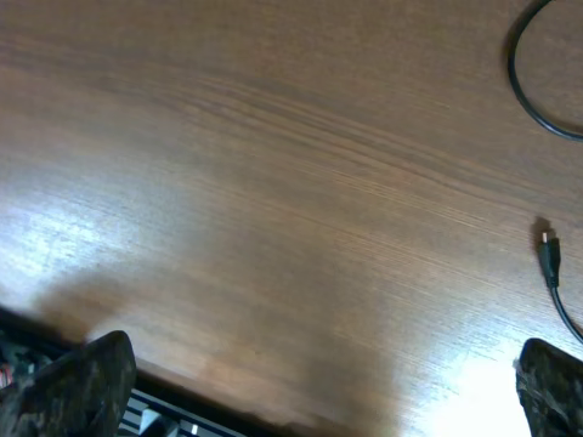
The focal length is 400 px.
Operator: Does reaching the small plug mean moving the hand left or right?
A: left B: right
Robot: B
Operator: What forward advance puts the fingertips level with the small plug?
A: 48.2 centimetres B: 23.2 centimetres C: 11.1 centimetres D: 100.1 centimetres
Robot: B
